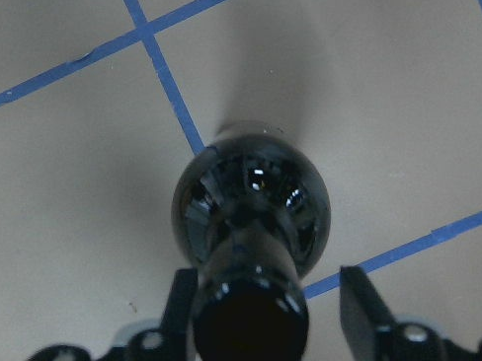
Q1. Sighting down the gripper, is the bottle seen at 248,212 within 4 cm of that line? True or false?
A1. True.

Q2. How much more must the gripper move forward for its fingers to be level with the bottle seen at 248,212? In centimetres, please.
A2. 1.2

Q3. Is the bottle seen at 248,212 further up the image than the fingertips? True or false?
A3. True.

